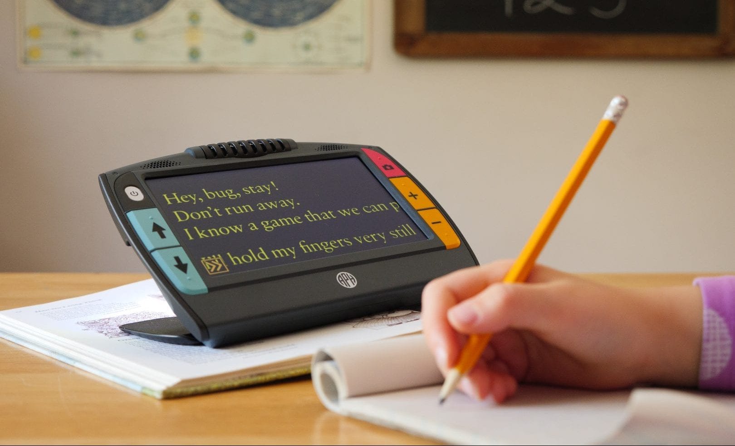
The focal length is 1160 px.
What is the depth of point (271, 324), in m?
0.66
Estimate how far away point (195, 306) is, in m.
0.64
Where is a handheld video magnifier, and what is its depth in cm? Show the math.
Location: (278, 236)
Opposite edges: (123, 236), (464, 239)
Apparent size = √((464 − 123)² + (239 − 236)²) = 341 px
True size ≈ 20.8 cm
Depth = focal length × true size / apparent size = 1160 × 20.8 / 341 = 70.8 cm
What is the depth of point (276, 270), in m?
0.68
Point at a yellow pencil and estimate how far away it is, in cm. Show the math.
Location: (540, 235)
Opposite edges: (441, 403), (622, 96)
Apparent size = √((622 − 441)² + (403 − 96)²) = 356 px
True size ≈ 16.7 cm
Depth = focal length × true size / apparent size = 1160 × 16.7 / 356 = 54.4 cm
